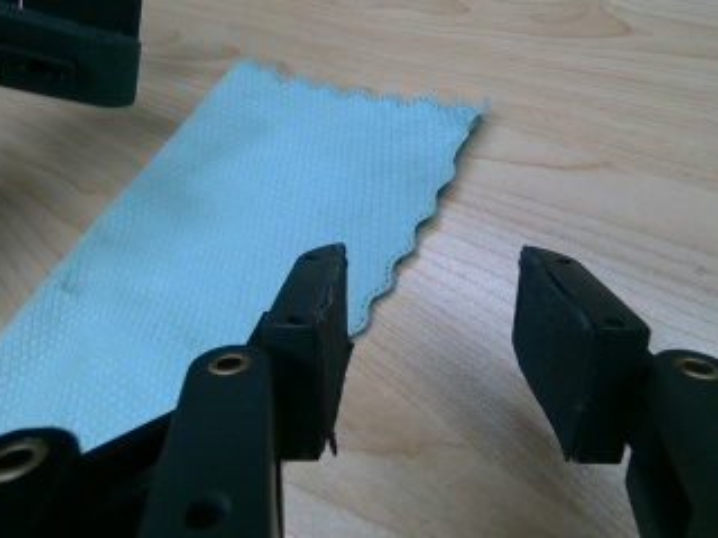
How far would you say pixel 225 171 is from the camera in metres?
0.200

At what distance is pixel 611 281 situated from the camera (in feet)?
0.421

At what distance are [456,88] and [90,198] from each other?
16.2 cm

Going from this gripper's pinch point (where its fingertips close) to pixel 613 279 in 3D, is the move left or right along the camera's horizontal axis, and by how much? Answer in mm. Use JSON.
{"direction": "right", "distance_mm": 53}

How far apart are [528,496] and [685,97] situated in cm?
13.3

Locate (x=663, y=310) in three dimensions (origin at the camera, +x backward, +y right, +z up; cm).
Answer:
(-12.0, 7.9, -1.1)

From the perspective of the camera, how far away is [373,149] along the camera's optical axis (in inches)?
7.13

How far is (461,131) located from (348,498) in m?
0.122

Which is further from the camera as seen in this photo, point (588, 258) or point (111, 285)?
point (111, 285)

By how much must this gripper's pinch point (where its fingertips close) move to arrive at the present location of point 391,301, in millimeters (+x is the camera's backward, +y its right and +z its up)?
(-35, -7, -3)

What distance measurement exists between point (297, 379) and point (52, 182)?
0.214 m

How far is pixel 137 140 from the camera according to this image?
0.231m

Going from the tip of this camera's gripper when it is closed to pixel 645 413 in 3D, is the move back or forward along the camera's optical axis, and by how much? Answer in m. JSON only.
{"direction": "back", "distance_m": 0.046}

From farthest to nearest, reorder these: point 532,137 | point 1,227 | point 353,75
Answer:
point 1,227
point 353,75
point 532,137

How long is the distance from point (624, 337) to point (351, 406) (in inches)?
3.28

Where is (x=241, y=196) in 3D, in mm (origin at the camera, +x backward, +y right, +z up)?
(-190, -45, 28)

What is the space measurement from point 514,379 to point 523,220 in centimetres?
5.0

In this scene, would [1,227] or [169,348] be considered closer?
[169,348]

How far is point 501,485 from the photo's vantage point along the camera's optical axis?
4.44 inches

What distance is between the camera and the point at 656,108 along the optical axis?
15.1cm

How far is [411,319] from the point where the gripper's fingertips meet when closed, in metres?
0.031

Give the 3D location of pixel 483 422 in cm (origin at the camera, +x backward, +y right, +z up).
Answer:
(-12.1, 3.2, -3.9)

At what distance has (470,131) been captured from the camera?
0.168 meters

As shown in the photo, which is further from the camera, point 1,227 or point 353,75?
point 1,227

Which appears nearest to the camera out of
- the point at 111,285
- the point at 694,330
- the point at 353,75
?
the point at 694,330

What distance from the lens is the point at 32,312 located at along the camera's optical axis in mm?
187

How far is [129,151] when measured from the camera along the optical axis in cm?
22.9
